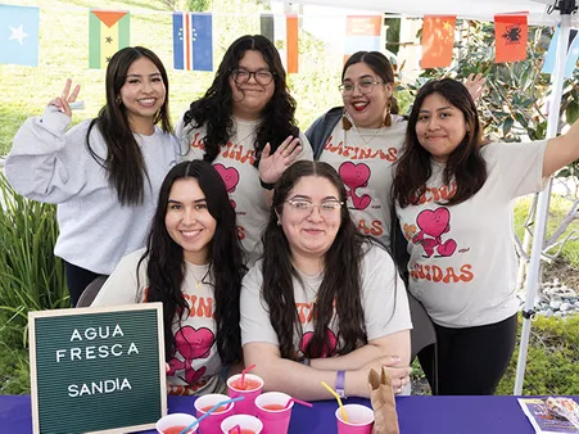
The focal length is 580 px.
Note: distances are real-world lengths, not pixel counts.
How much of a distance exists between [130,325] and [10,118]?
10.2 m

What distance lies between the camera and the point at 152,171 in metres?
2.24

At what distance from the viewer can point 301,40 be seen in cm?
901

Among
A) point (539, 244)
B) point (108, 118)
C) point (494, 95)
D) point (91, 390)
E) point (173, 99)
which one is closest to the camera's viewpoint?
point (91, 390)

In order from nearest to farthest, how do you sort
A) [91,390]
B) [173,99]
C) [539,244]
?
1. [91,390]
2. [539,244]
3. [173,99]

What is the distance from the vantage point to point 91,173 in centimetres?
216

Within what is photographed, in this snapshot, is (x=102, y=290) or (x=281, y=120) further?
(x=281, y=120)

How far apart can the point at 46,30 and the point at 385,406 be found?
1180cm

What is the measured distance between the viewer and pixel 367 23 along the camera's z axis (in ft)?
9.51

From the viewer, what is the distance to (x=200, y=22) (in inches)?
111

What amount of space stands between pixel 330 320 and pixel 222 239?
42 cm

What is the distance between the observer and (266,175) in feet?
7.28

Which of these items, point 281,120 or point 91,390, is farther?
point 281,120

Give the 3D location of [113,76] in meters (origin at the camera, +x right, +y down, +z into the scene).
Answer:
(-0.66, -0.53, 2.19)

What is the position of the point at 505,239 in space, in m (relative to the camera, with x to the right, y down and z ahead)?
(0.77, 0.08, 2.08)

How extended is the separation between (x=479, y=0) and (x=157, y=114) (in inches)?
60.6

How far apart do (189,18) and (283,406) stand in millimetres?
2073

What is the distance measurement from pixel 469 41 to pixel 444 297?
9.74 feet

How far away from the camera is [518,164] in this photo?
2.06m

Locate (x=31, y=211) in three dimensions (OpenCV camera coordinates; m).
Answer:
(-1.53, -0.03, 3.45)

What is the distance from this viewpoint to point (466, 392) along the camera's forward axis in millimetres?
2223

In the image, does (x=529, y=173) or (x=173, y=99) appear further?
(x=173, y=99)

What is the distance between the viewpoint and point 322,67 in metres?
8.98
